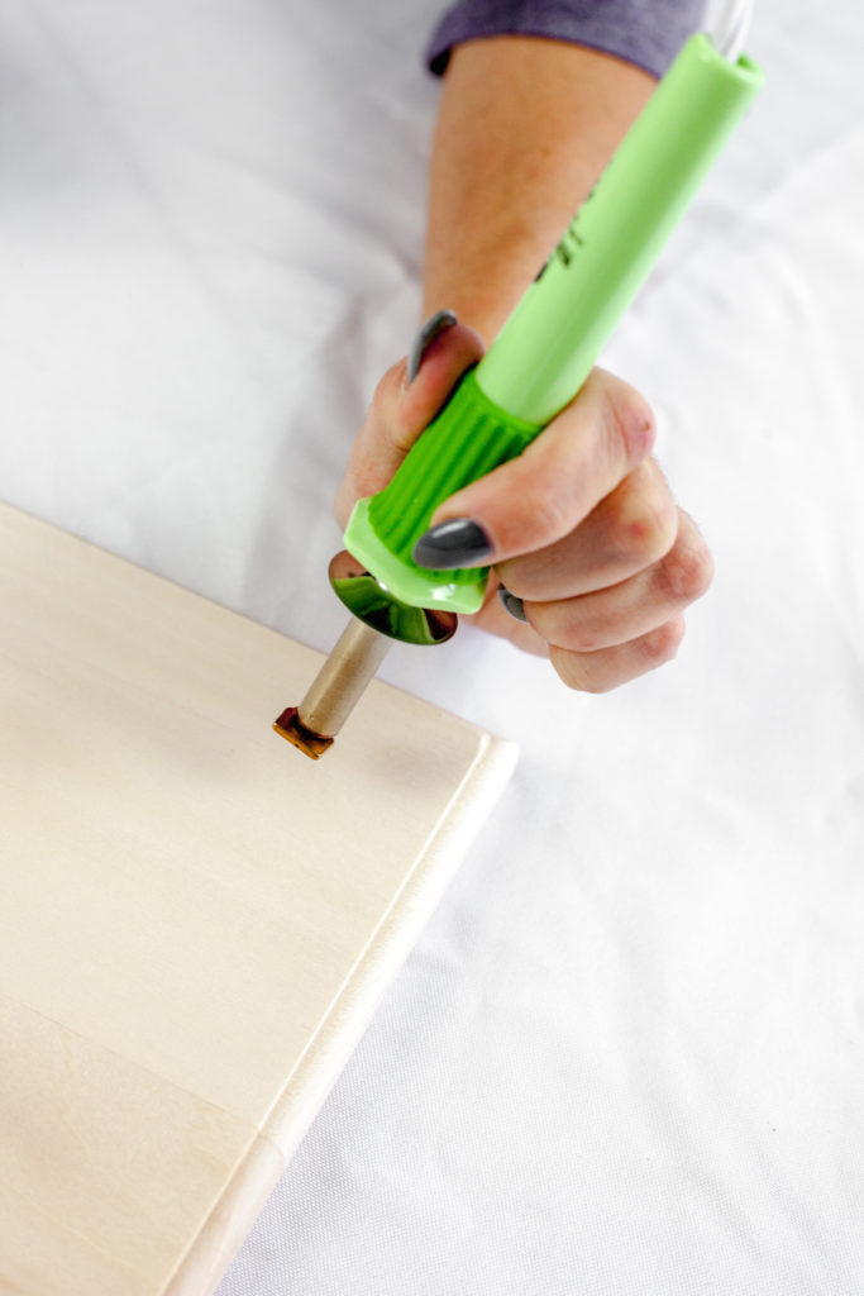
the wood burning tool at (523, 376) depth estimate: 36 centimetres
